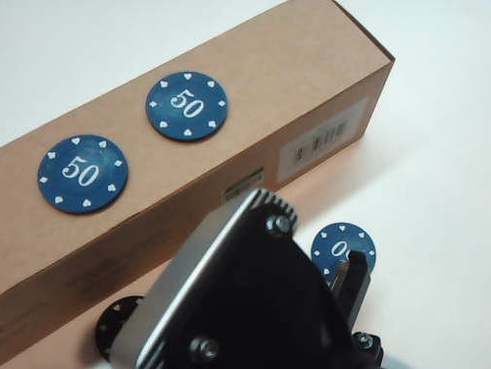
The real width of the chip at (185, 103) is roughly 0.038 meters.
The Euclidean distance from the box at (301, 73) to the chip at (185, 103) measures 0.061 meters.
